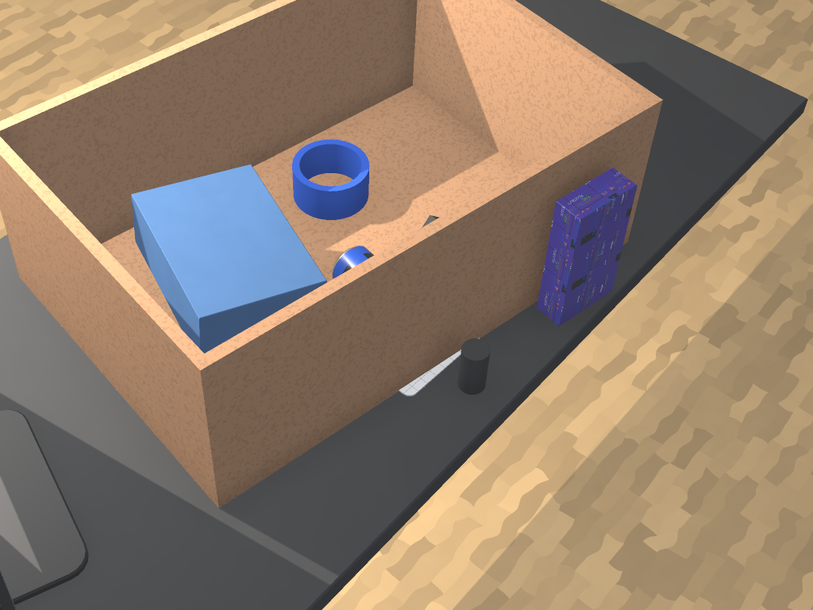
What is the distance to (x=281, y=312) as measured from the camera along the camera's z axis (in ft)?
3.666

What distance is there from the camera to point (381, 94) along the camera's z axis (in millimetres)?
1652

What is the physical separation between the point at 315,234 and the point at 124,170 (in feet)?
0.774

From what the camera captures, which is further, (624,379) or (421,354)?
(624,379)

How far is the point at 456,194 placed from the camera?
1545 mm

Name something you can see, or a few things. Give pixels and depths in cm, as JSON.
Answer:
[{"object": "cylinder", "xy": [473, 366], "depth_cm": 130.5}]

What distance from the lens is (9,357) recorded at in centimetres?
135.0

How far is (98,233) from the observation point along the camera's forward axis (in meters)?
1.452

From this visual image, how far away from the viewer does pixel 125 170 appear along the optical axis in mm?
1419

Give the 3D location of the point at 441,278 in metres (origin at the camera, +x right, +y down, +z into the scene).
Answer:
(0.036, -0.027, 1.254)

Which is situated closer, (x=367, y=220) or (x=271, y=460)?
(x=271, y=460)

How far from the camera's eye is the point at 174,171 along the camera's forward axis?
1474mm

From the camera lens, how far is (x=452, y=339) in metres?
1.351

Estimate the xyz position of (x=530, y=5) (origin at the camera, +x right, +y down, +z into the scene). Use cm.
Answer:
(18.3, -44.1, 182.6)

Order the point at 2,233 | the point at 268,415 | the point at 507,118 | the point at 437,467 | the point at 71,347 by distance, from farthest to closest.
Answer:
1. the point at 2,233
2. the point at 507,118
3. the point at 71,347
4. the point at 437,467
5. the point at 268,415

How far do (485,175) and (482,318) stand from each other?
0.272 meters

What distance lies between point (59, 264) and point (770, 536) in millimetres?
1492

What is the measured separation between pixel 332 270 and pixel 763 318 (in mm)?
1432
